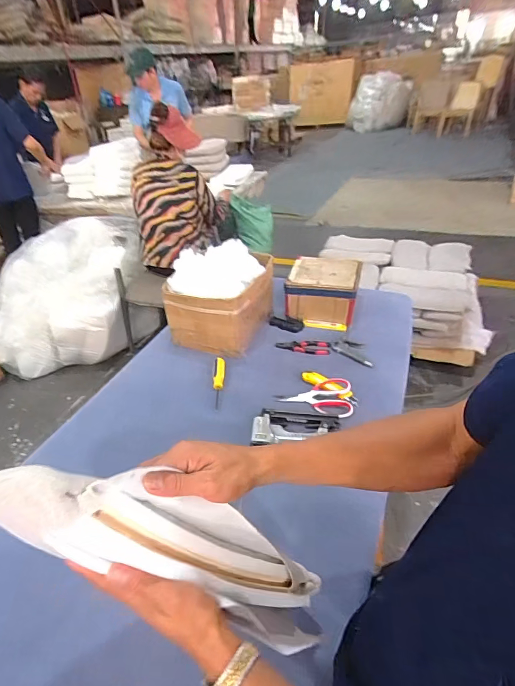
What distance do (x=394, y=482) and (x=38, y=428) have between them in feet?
6.639

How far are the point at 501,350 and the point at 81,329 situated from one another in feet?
8.248

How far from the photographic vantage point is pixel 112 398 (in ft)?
3.128

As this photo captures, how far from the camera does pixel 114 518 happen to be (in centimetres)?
29.7

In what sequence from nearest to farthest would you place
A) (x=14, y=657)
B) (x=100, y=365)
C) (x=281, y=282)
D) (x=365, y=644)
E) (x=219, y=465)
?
(x=219, y=465) < (x=365, y=644) < (x=14, y=657) < (x=281, y=282) < (x=100, y=365)

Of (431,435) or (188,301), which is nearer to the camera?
(431,435)

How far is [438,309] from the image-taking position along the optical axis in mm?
2114

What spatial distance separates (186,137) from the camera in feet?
6.809

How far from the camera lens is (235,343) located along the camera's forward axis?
1064 millimetres

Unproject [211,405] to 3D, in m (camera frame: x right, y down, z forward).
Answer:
(-0.122, 0.164, 0.922)

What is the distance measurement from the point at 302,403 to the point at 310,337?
29.0cm

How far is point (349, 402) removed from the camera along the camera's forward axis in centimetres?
92.6

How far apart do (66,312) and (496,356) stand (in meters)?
2.511

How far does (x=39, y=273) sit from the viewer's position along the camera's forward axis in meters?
2.263

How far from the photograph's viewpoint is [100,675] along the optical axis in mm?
494

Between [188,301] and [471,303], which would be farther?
[471,303]

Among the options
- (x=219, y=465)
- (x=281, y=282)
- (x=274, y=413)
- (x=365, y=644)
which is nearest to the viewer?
(x=219, y=465)

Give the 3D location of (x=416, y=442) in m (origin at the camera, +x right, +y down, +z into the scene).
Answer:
(0.159, 0.104, 0.387)

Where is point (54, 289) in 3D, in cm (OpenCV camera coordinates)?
(-113.9, -29.4, 198.6)

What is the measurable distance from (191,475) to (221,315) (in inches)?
28.77

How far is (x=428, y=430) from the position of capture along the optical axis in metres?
0.389

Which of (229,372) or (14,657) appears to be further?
(229,372)

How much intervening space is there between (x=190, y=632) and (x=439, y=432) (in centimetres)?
30.7
